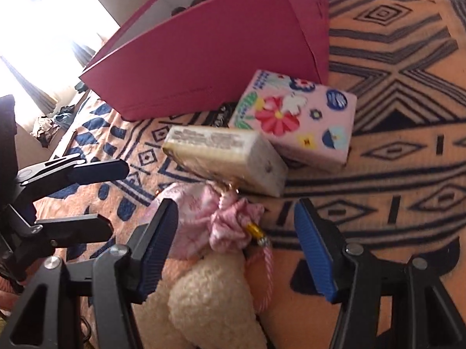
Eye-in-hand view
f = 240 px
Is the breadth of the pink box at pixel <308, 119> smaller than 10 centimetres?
yes
